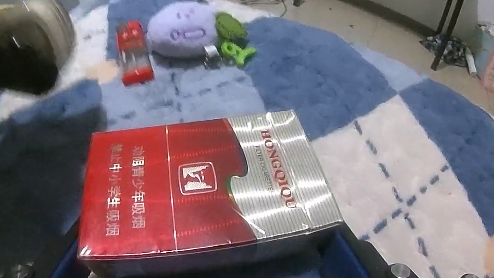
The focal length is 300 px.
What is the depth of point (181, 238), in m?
0.09
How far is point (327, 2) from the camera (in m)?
1.58
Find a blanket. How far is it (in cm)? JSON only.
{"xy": [392, 150], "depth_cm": 13.5}
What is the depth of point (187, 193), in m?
0.10
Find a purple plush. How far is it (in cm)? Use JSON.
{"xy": [182, 31], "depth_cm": 18.6}
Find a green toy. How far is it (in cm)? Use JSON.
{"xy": [238, 49], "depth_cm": 19.4}
